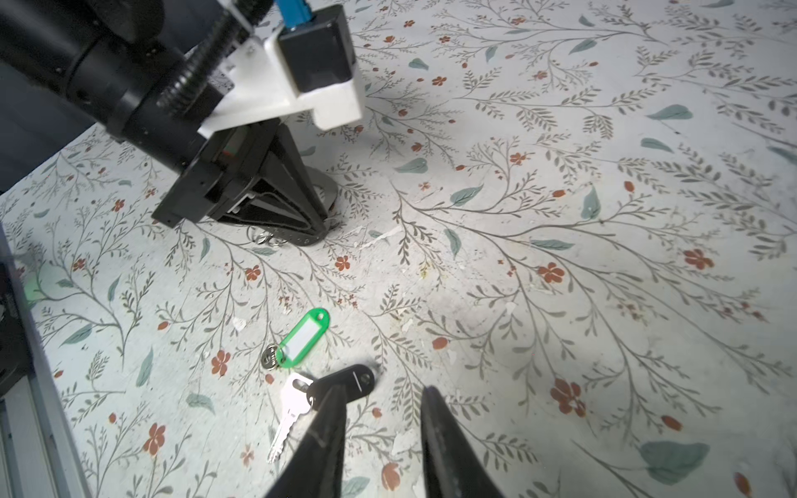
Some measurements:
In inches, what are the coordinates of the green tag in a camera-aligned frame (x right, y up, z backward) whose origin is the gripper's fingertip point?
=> -2.2, -0.5, -5.0
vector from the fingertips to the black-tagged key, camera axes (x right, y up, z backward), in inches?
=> -0.7, -1.4, -3.8
